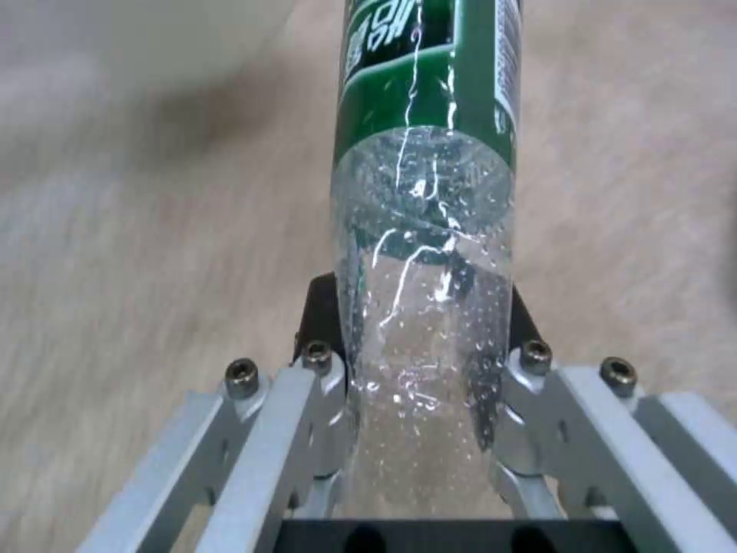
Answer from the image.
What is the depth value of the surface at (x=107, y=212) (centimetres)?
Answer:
27.4
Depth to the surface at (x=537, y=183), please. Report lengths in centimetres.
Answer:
32.9
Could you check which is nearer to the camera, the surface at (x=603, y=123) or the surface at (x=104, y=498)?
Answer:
surface at (x=104, y=498)
